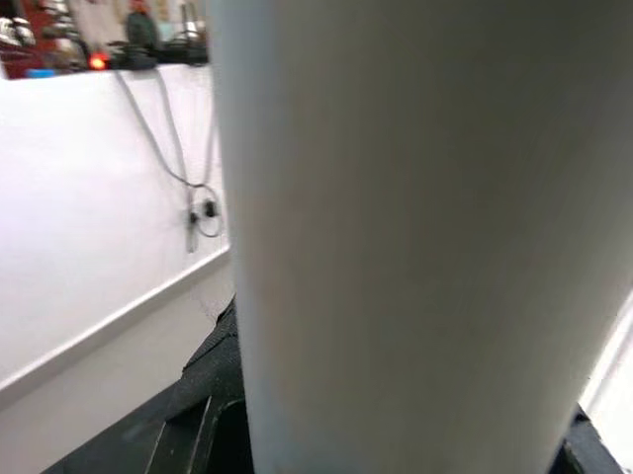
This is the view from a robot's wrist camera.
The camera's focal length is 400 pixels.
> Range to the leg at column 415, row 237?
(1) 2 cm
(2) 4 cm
(2)
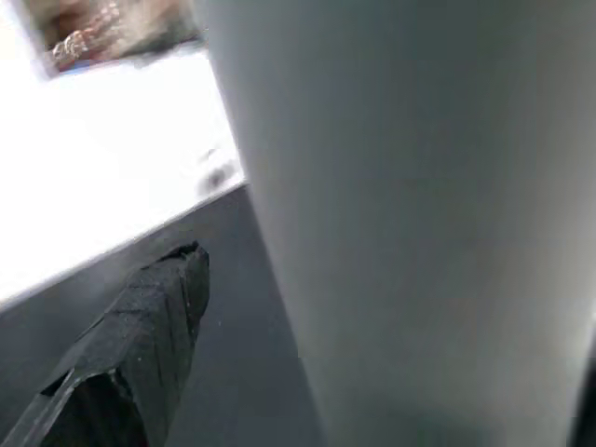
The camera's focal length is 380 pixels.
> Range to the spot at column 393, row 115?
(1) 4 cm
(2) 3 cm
(2)
